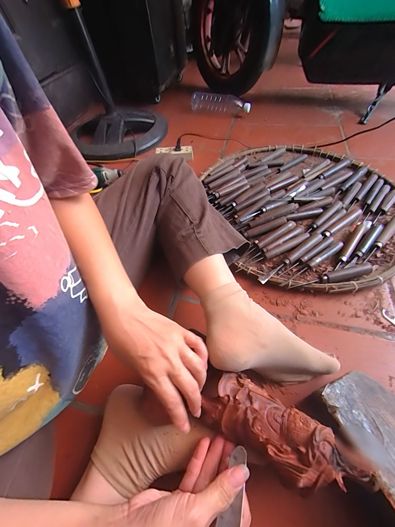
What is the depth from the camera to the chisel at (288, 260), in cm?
47.0
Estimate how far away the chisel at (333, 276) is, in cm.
43.4
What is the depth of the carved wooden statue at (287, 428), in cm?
24.6
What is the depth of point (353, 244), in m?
0.486
